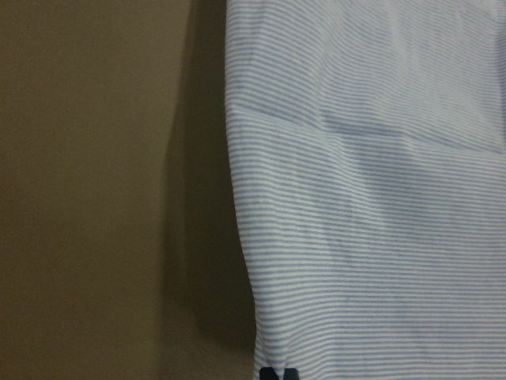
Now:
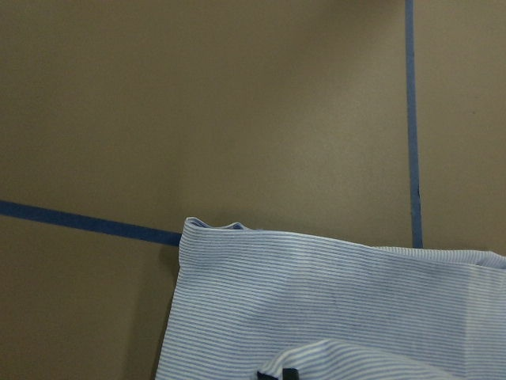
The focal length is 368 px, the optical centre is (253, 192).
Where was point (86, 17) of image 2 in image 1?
out of view
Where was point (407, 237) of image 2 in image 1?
out of view
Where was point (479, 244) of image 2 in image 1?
out of view
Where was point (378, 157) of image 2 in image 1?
out of view
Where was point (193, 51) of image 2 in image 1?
out of view
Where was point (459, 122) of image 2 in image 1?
out of view
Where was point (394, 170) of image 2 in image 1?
out of view
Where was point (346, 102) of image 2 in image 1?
out of view
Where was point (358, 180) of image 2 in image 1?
out of view
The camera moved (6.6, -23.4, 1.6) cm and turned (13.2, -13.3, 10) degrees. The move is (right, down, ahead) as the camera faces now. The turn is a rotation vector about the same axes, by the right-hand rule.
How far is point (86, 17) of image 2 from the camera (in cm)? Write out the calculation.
Match in image 1: out of view, so can't triangulate
Depth by eye ≈ 31.4 cm
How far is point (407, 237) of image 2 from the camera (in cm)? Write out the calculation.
Match in image 1: out of view, so can't triangulate
Depth by eye ≈ 30.5 cm
